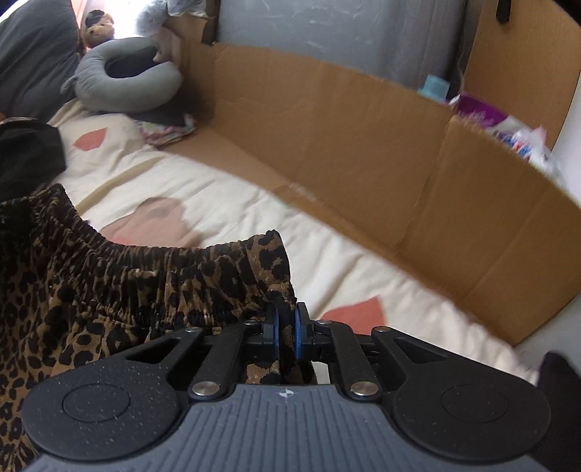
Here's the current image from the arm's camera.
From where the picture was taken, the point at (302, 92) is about 36.0 cm away.
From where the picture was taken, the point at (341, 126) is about 33.4 cm away.
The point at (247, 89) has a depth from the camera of 44.5 cm.
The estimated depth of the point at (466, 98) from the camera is 24.0 cm.
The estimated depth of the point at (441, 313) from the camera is 27.4 cm.
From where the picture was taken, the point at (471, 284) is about 26.9 cm away.
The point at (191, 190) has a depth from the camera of 37.5 cm.
